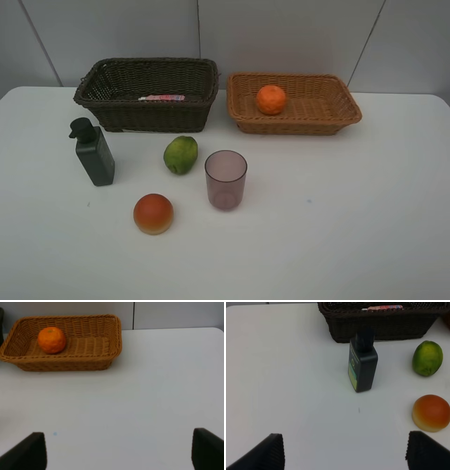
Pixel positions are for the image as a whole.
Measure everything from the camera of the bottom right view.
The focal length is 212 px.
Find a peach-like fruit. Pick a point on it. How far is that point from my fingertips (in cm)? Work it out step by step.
Where the fingertips would meet: at (345, 438), depth ≈ 12.4 cm
Peach-like fruit: at (430, 413), depth ≈ 35.3 cm
Ahead = object depth − fingertip depth = 35.3 − 12.4 = 22.9 cm
Right of the fingertips ≈ 14.7 cm
Down from the fingertips ≈ 1.2 cm
Distance = √(ahead² + right² + down²) = √(22.9² + 14.7² + 1.2²) = 27.2 cm
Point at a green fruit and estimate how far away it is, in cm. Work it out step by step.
Pixel: (427, 358)
Edges: (422, 375), (433, 341)
Size in pixels = √((433 − 422)² + (375 − 341)²) = 36 px
True size ≈ 7.3 cm
Distance from the camera = focal length × true size / size in pixels = 212 × 7.3 / 36 = 43.0 cm
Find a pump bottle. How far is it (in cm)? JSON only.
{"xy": [363, 364], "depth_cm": 35.6}
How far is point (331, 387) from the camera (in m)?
0.44
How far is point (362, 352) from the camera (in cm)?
35.7
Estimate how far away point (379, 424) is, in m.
0.40
